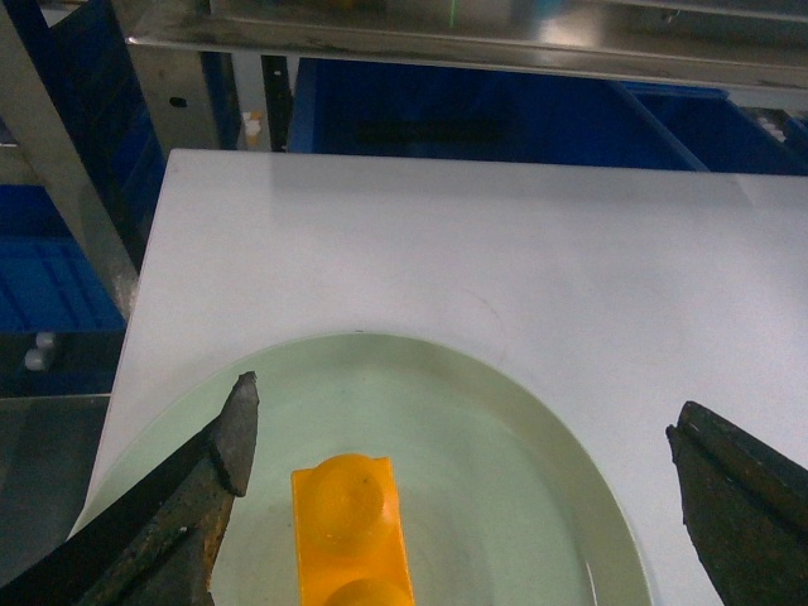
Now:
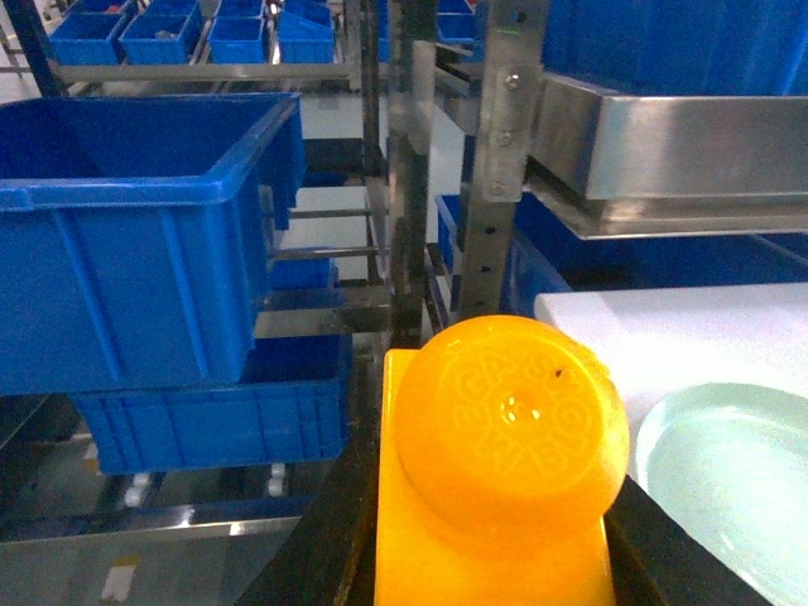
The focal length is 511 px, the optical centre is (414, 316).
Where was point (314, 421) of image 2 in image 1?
[76, 287]
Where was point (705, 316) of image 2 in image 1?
[423, 210]
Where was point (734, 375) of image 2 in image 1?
[398, 316]
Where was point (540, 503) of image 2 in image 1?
moved
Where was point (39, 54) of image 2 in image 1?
out of view
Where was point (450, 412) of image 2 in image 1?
moved
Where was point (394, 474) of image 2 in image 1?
moved
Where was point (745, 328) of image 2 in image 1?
[473, 237]
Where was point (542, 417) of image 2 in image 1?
moved
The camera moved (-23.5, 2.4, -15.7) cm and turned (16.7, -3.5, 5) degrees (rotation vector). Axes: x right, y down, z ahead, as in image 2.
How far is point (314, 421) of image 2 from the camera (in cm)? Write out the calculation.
In image 1: (76, 287)
Lens distortion: small
Corrected for the turn = (76, 287) rotated by (-16.7, 3.5, -5) degrees = (114, 465)
Shift in x = 114 - 314 = -200 px
Pixels from centre = 114 - 414 = -300 px
Depth = (focal length * move right - pixels from centre * move ahead) / shift = (511 * (-23.5) - (-300) * (-15.7)) / (-200) = (-12008.5 - 4710) / (-200) = -16718.5 / (-200) = 83.6 cm
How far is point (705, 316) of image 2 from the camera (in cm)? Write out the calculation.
In image 1: (423, 210)
Lens distortion: small
Corrected for the turn = (423, 210) rotated by (-16.7, 3.5, -5) degrees = (451, 359)
Shift in x = 451 - 705 = -254 px
Pixels from centre = 451 - 414 = 37 px
Depth = (focal length * move right - pixels from centre * move ahead) / shift = (511 * (-23.5) - 37 * (-15.7)) / (-254) = (-12008.5 - (-580.9)) / (-254) = -11427.6 / (-254) = 45.0 cm
